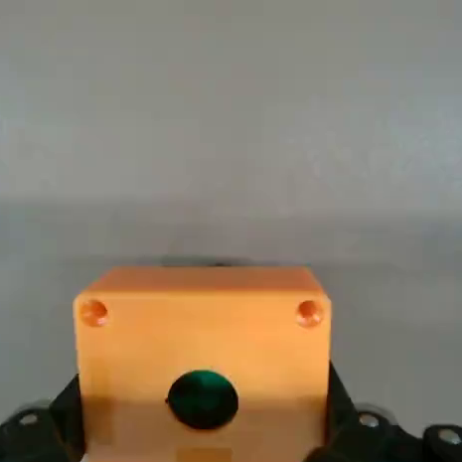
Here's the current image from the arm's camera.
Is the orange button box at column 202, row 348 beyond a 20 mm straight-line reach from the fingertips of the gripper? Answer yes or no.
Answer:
Yes.
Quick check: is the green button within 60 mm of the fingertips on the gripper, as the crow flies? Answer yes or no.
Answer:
Yes.
